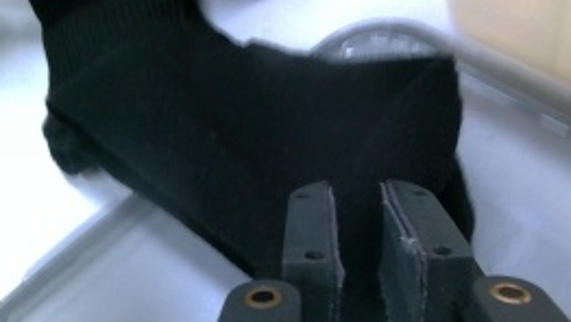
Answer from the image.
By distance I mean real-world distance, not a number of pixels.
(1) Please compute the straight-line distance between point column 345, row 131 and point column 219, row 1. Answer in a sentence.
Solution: The direct distance between point column 345, row 131 and point column 219, row 1 works out to 130 millimetres.
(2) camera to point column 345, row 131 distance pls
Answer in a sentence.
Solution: Point column 345, row 131 lies at roughly 144 millimetres from the camera.
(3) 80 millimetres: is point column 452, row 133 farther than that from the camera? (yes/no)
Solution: yes
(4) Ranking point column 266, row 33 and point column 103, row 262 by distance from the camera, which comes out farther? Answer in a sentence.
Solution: Out of point column 266, row 33 and point column 103, row 262, the one further from the camera is point column 266, row 33.
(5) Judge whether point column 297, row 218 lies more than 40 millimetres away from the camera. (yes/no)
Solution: yes
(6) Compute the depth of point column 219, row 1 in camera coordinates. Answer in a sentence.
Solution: The camera is separated from point column 219, row 1 by 241 millimetres.
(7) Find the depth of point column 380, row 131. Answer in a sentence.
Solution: Point column 380, row 131 lies at roughly 131 millimetres from the camera.
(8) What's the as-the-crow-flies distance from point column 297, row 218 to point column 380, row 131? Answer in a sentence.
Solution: The real-world distance between point column 297, row 218 and point column 380, row 131 is approximately 55 millimetres.
